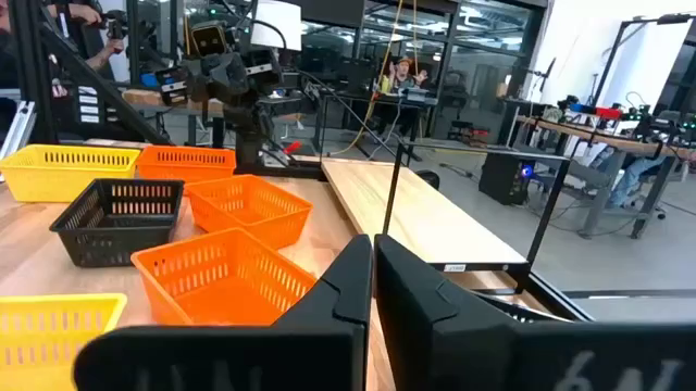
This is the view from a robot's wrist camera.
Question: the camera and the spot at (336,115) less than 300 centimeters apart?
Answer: no

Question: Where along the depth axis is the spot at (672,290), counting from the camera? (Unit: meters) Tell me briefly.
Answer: The z-distance from the camera to the spot at (672,290) is 2.206 meters.

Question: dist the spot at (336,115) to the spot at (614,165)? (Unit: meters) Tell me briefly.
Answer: distance from the spot at (336,115) to the spot at (614,165) is roughly 3.229 meters

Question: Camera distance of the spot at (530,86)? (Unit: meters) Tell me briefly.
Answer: The range from the camera to the spot at (530,86) is 3.891 meters.

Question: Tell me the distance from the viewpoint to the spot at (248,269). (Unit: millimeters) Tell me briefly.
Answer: The distance between the lens and the spot at (248,269) is 386 millimeters.

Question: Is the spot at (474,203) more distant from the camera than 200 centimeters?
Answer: yes

